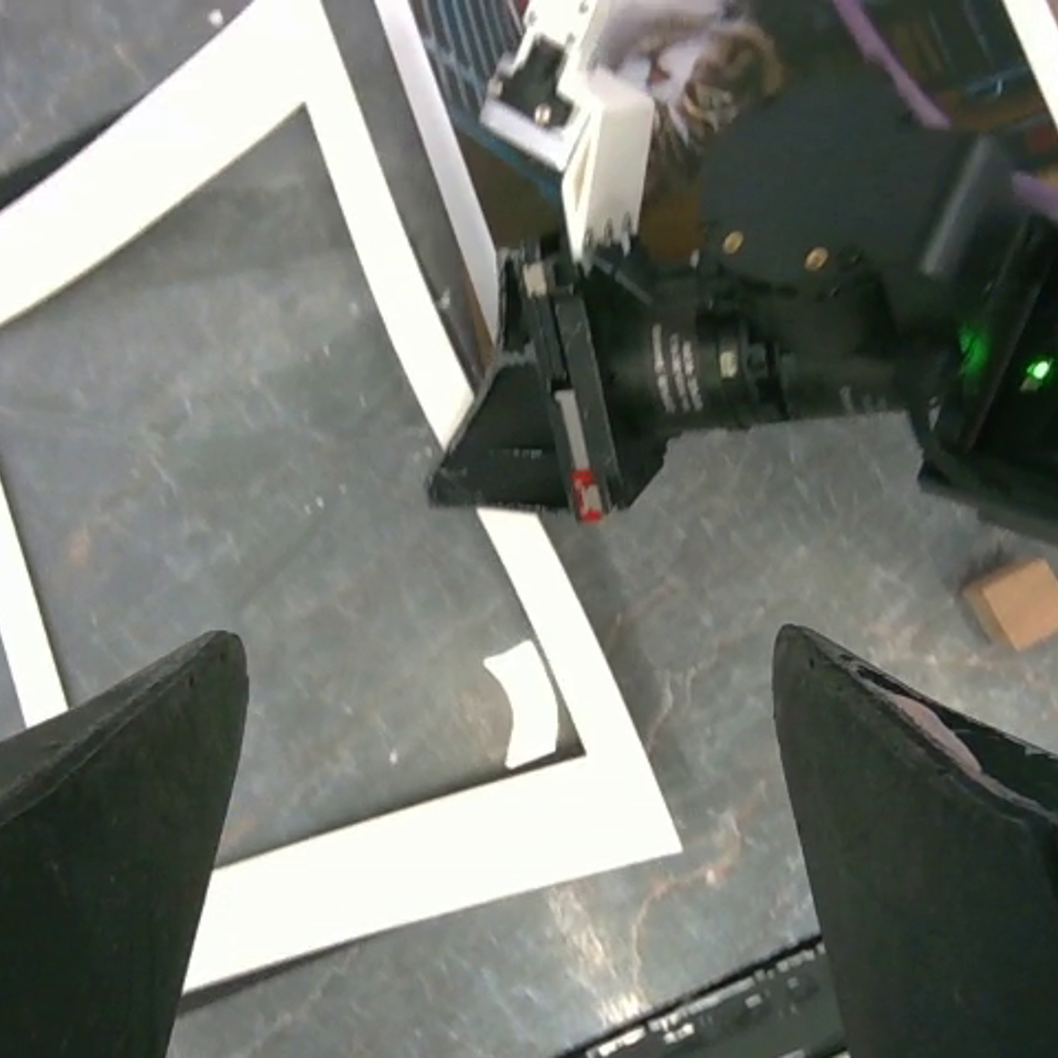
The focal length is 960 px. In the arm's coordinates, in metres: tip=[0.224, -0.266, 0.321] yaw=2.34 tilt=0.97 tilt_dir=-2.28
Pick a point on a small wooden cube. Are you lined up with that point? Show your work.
Small wooden cube: pixel (1019, 600)
Spot straight below the gripper: (602, 620)
Gap right in the image ≈ 0.180 m
Gap up in the image ≈ 0.008 m
Image right, in the arm's axes = (cos(yaw), sin(yaw)) = (cos(2.34), sin(2.34)) = (-0.696, 0.718)
Image up, in the arm's axes = (-sin(yaw), cos(yaw)) = (-0.718, -0.696)
Move = gap right × image right + gap up × image up = 0.180 × (-0.696, 0.718) + 0.008 × (-0.718, -0.696) = (-0.131, 0.124) m
New position = tip + move = (0.224, -0.266) + (-0.131, 0.124) = (0.093, -0.142) m
Distance to move = √((-0.131)² + 0.124²) = 0.180 m
Lined up (within 0.02 m)? 0.180 ≥ 0.02, so no
